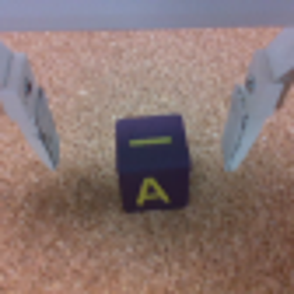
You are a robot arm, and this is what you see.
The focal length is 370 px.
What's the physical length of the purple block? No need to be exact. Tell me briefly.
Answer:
0.05 m, roughly.
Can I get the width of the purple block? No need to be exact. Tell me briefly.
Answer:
Somewhere near 0.03 m.
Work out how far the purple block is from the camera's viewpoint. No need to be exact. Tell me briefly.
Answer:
The camera is 0.17 m from the purple block.
